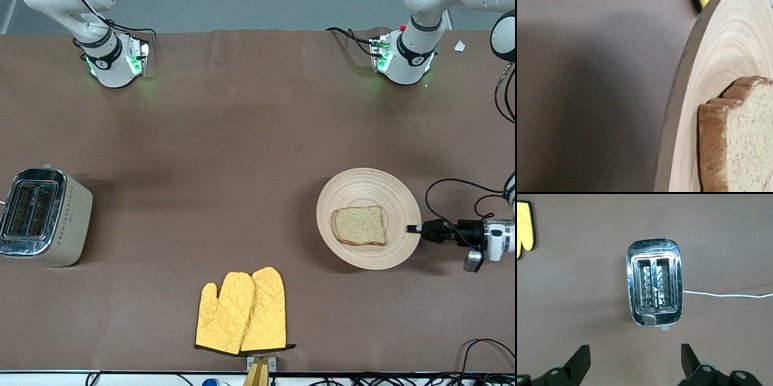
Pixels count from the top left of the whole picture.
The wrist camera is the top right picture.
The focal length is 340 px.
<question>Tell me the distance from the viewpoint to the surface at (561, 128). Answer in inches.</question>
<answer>~9.1 in</answer>
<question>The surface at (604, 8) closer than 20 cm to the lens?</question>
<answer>No</answer>
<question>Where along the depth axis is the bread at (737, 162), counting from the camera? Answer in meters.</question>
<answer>~0.217 m</answer>
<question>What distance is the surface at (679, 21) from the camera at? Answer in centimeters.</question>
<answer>~43.0 cm</answer>
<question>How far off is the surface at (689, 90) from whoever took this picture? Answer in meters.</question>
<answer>~0.143 m</answer>
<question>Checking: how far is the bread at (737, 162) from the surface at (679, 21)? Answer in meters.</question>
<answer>~0.254 m</answer>
